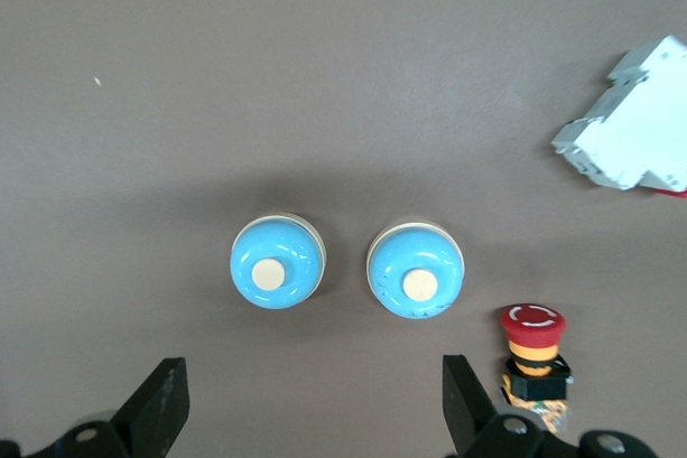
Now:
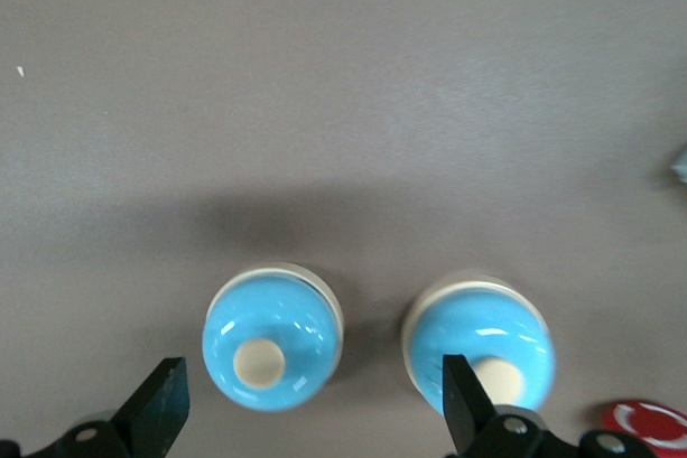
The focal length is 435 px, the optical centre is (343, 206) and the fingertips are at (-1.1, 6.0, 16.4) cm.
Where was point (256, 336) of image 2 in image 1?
[265, 258]
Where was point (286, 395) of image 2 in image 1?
[286, 297]
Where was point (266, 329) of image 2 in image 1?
[272, 254]
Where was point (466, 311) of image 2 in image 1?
[406, 242]
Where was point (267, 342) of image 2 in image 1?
[273, 261]
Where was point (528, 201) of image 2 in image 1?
[451, 167]
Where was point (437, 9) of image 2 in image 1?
[387, 33]
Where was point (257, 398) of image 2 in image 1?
[267, 299]
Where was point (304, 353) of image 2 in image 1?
[298, 269]
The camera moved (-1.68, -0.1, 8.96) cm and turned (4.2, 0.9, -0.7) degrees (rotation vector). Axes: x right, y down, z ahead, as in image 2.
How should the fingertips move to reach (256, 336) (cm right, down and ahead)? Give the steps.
In image 1: (265, 258)
Lens distortion: small
Without the rotation = (265, 258) rotated by (-4.2, -0.9, 0.7) degrees = (256, 290)
Parallax in y = 290 - 336 = -46 px
Pixels from centre = 290 - 206 = 84 px
Depth = (focal length * move down - pixels from centre * move ahead) / parallax = (435 * (-0.1) - 84 * 8.96) / (-46) = (-43.5 - 752.64) / (-46) = -796.14 / (-46) = 17.3 cm
Right of the camera = (x - centre x) * depth / focal length = (256 - 343) * 17.3 / 435 = -3.5 cm
Down from the camera = (y - centre y) * depth / focal length = (336 - 206) * 17.3 / 435 = 5.2 cm
Offset = (right, down, depth) - fingertips = (-3.5, 5.2, 17.3) - (-1.1, 6.0, 16.4) = (-2.4, -0.8, 0.9) cm
Between the fingers? maybe
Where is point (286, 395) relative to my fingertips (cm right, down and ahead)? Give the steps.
In image 1: (286, 297)
Lens distortion: small
Without the rotation = (286, 297) rotated by (-4.2, -0.9, 0.7) degrees = (277, 330)
Parallax in y = 330 - 395 = -65 px
Pixels from centre = 330 - 206 = 124 px
Depth = (focal length * move down - pixels from centre * move ahead) / parallax = (435 * (-0.1) - 124 * 8.96) / (-65) = (-43.5 - 1111.04) / (-65) = -1154.54 / (-65) = 17.8 cm
Right of the camera = (x - centre x) * depth / focal length = (286 - 343) * 17.8 / 435 = -2.3 cm
Down from the camera = (y - centre y) * depth / focal length = (395 - 206) * 17.8 / 435 = 7.7 cm
Offset = (right, down, depth) - fingertips = (-2.3, 7.7, 17.8) - (-1.1, 6.0, 16.4) = (-1.2, 1.7, 1.4) cm
Between the fingers? no
